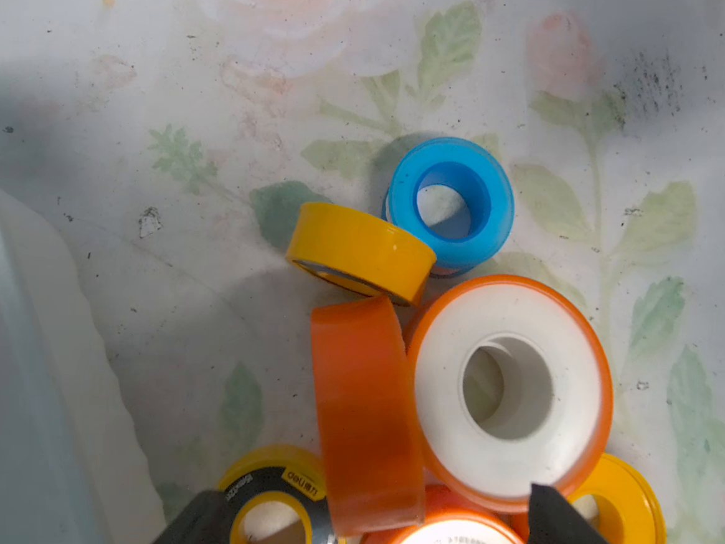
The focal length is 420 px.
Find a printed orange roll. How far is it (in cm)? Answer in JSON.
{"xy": [369, 429], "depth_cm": 12.5}
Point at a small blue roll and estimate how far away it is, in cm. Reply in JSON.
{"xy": [448, 161], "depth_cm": 18.0}
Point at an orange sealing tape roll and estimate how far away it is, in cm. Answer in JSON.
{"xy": [464, 540], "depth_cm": 15.3}
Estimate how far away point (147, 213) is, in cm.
18.4
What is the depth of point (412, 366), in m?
0.139
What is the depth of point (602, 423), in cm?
13.9
